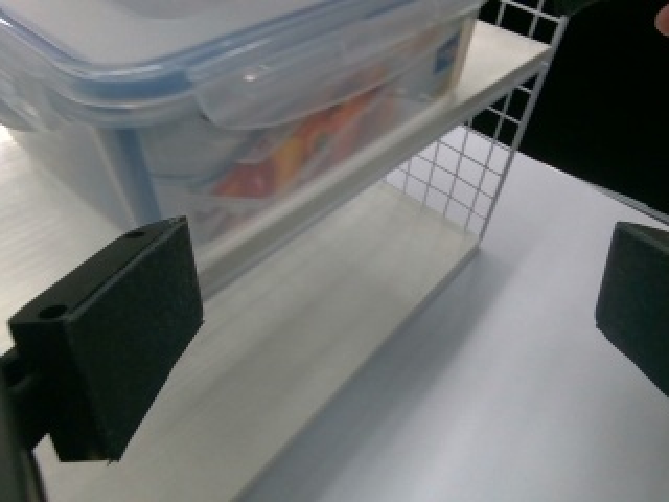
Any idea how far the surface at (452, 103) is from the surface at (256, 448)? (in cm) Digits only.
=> 24.0
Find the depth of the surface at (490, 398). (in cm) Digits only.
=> 33.5
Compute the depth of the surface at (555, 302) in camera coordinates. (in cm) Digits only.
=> 39.8
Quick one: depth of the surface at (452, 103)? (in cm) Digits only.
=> 23.3
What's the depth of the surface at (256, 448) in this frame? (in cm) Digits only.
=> 29.4
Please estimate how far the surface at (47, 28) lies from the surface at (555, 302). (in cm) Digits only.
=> 40.5
